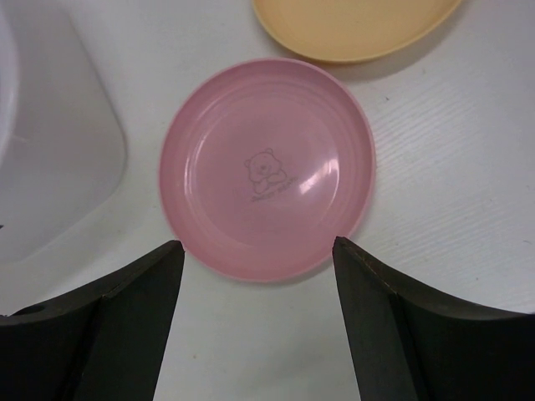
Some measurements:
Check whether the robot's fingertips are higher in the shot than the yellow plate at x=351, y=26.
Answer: Nope
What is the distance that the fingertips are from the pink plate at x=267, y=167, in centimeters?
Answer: Approx. 17.1 cm
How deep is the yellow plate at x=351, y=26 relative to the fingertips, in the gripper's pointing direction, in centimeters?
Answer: Approx. 23.6 cm
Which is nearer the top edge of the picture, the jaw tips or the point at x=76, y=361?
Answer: The jaw tips
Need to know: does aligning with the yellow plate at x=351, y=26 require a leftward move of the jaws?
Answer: Nope
